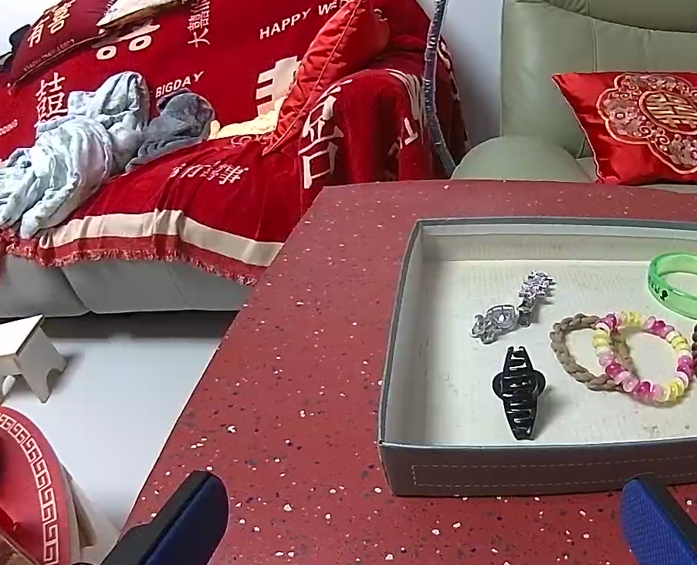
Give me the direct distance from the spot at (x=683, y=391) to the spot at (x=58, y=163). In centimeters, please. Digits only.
134.5
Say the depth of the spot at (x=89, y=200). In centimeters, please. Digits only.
109.3
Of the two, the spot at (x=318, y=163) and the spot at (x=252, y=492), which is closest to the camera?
spot at (x=252, y=492)
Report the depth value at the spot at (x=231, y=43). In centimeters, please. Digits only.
138.4
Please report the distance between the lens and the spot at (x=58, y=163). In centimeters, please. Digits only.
107.0
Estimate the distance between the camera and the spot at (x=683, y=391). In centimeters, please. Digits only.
20.2
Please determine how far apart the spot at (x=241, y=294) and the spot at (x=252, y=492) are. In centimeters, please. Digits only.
90.2
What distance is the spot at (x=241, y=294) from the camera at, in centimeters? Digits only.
109.0
